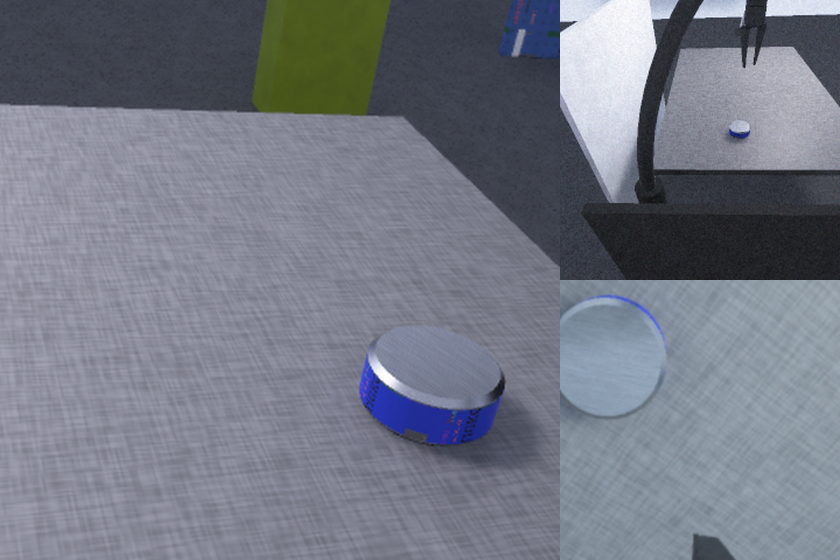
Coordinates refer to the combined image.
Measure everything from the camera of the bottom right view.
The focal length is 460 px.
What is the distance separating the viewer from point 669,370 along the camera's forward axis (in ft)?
1.188

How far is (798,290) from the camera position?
35.4 cm

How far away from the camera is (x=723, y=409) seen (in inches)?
14.80

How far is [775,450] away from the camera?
0.391 meters

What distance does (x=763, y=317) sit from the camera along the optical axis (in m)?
0.357

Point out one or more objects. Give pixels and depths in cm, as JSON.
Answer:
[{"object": "can", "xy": [607, 358], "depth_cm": 31.9}]
